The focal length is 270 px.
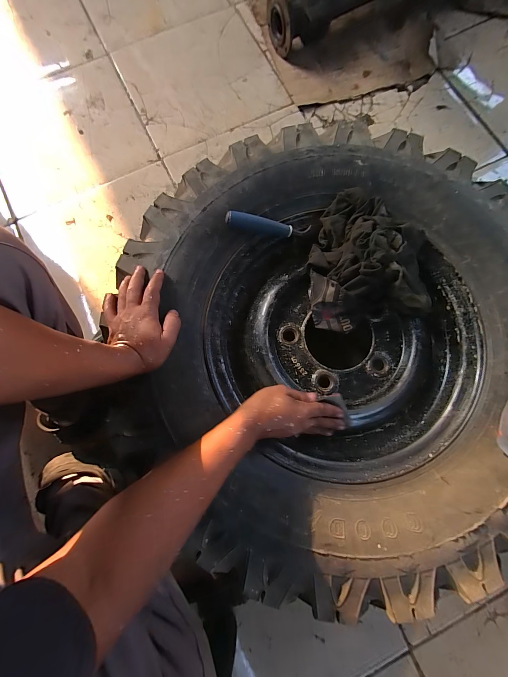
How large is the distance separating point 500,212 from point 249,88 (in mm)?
722

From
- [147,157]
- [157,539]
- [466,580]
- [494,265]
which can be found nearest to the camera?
[157,539]

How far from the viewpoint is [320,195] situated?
471 millimetres

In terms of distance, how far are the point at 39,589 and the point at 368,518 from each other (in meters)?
0.364

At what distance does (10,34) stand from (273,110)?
872 millimetres

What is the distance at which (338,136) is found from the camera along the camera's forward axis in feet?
1.634

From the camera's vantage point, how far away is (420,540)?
1.187 ft

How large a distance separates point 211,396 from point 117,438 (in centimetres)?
15.1

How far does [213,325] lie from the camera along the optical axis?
0.456 m

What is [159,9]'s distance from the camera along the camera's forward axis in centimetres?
83.1

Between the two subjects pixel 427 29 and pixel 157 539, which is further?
pixel 427 29

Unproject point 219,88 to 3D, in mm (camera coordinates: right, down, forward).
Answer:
(-96, -698, 752)

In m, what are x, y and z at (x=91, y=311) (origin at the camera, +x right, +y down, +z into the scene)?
(-0.388, -0.066, 0.644)

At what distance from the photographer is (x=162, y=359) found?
383 mm

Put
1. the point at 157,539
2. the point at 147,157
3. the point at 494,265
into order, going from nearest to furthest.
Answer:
the point at 157,539 < the point at 494,265 < the point at 147,157

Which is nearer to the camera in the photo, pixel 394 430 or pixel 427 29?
pixel 394 430

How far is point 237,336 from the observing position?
0.495 metres

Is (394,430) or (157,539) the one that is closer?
(157,539)

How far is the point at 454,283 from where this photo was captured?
18.31 inches

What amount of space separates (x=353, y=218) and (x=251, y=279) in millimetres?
200

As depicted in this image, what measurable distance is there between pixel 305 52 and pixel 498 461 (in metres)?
1.106

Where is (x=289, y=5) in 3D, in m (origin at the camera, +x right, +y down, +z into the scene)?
(0.090, -0.846, 0.685)

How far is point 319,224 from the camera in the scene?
0.478 m
